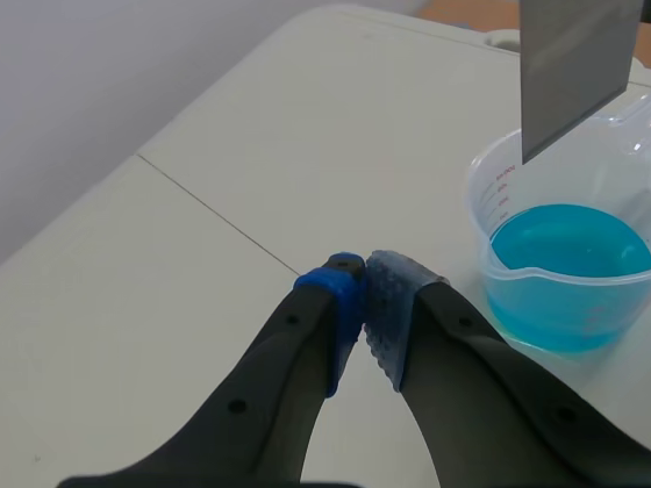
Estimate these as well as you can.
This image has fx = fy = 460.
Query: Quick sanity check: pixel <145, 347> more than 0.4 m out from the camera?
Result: no
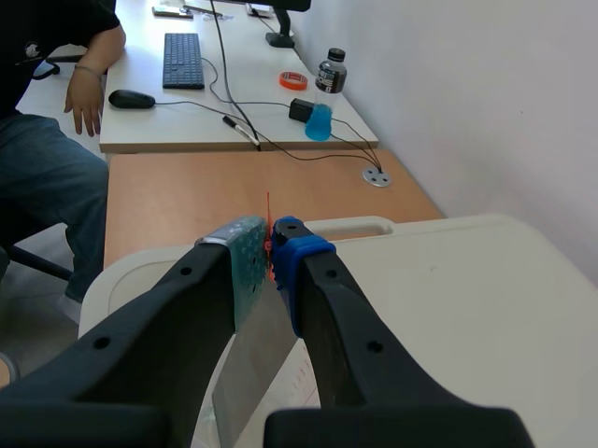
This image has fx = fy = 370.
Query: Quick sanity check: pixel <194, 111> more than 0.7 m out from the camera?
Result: yes
